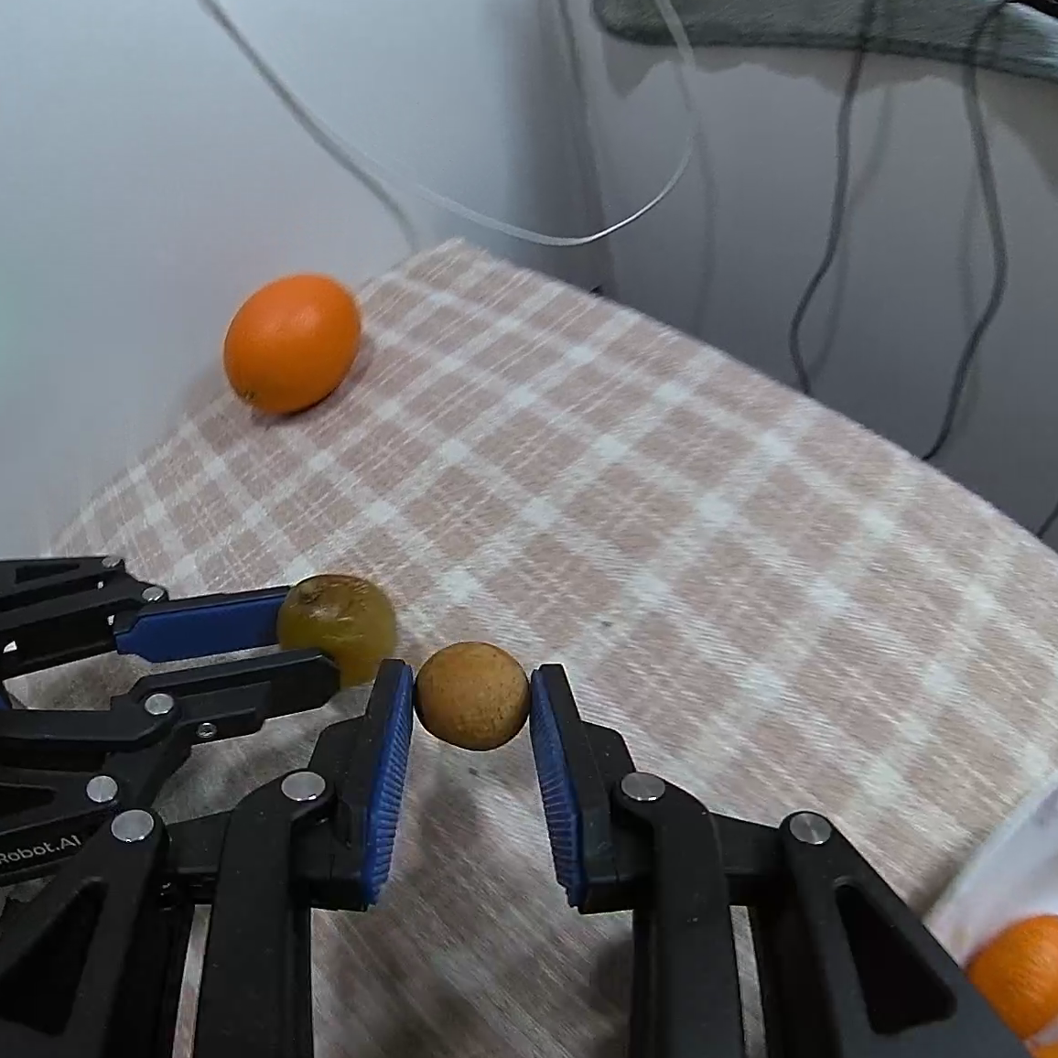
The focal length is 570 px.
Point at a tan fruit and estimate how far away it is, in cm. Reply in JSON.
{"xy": [471, 707], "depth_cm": 11.0}
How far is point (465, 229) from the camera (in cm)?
36.9
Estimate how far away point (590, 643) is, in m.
0.166
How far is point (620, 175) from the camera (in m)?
0.380
